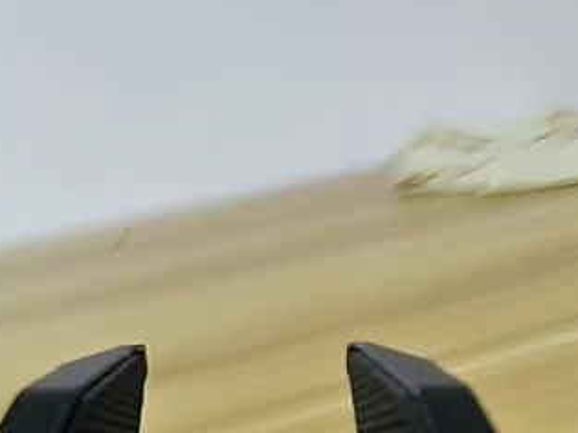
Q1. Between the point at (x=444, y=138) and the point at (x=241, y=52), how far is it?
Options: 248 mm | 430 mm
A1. 248 mm

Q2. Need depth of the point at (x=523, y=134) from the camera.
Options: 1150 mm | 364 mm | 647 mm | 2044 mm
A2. 647 mm

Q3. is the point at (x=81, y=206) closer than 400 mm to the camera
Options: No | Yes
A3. No

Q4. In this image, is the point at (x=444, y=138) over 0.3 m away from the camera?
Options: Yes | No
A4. Yes

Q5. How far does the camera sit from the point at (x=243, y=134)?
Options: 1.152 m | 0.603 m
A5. 0.603 m

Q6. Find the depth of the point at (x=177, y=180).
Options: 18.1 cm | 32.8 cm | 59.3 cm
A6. 59.3 cm

